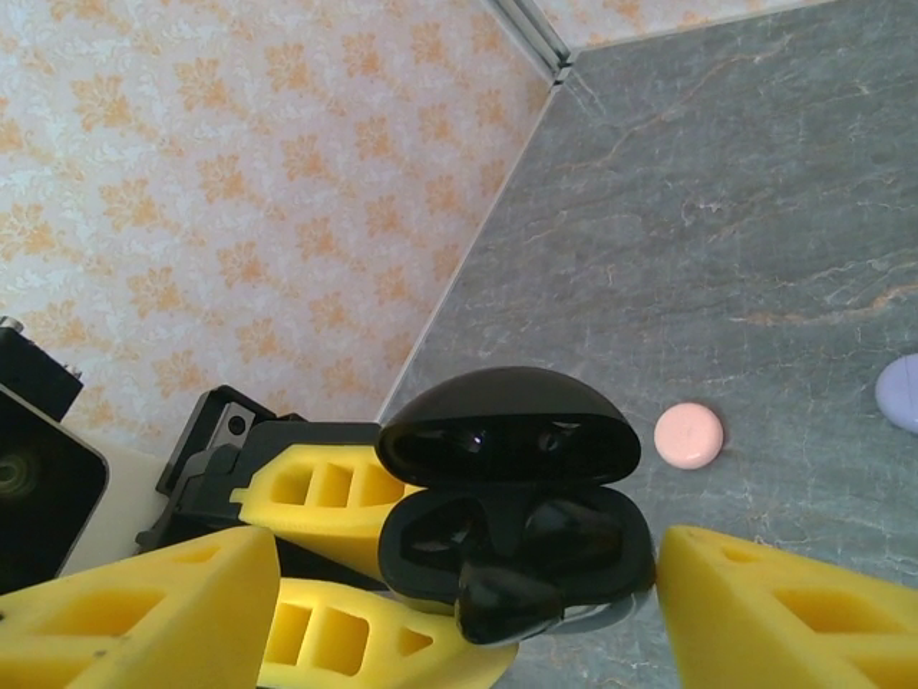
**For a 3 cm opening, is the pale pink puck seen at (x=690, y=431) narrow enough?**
nope

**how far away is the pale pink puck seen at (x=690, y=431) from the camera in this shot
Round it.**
About 41 cm.

